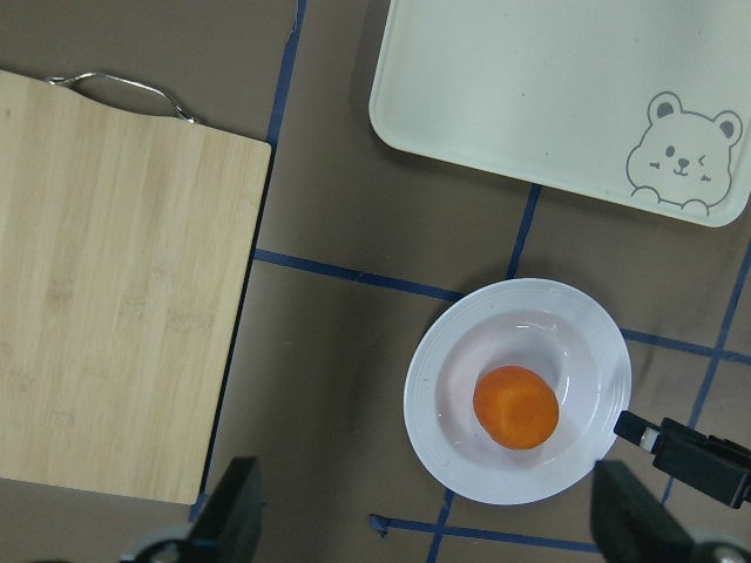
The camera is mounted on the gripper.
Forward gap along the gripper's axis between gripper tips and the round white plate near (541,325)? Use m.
0.357 m.
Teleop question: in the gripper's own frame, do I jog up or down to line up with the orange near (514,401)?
Down.
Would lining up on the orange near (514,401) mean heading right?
Yes.
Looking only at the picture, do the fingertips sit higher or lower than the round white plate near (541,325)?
Lower.
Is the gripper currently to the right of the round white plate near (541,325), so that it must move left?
No.
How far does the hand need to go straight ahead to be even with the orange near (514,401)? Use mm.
305 mm.
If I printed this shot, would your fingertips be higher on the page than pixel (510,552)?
Yes.
